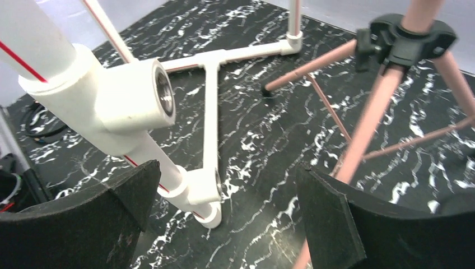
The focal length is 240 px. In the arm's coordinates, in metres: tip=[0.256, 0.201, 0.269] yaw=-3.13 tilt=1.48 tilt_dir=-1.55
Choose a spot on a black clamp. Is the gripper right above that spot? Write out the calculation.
Black clamp: pixel (401, 47)
Going straight down, the gripper lands at: (260, 246)
Gap right in the picture ~ 0.133 m
Gap up in the picture ~ 0.084 m
Picture right, in the arm's axes = (cos(yaw), sin(yaw)) = (cos(-3.13), sin(-3.13)) = (-1.000, -0.012)
Picture up, in the arm's axes = (-sin(yaw), cos(yaw)) = (0.012, -1.000)
Move = gap right * picture right + gap up * picture up = 0.133 * (-1.000, -0.012) + 0.084 * (0.012, -1.000) = (-0.132, -0.086) m
Goal = tip + move = (0.256, 0.201) + (-0.132, -0.086) = (0.124, 0.115) m
Length of the move = sqrt((-0.132)**2 + (-0.086)**2) = 0.158 m
Lined up (within 0.02 m)? 0.158 >= 0.02, so no
